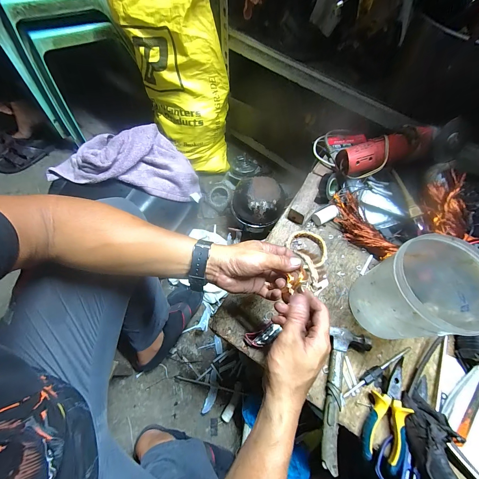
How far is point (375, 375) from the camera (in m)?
0.40
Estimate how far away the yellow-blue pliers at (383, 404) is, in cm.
37.4
